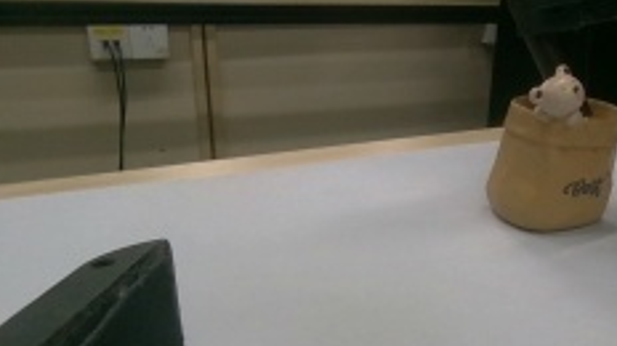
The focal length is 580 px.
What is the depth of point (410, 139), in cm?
64.6
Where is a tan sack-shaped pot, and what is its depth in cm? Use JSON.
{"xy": [557, 166], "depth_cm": 36.5}
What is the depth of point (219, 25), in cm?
142.7
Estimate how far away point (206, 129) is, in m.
1.513
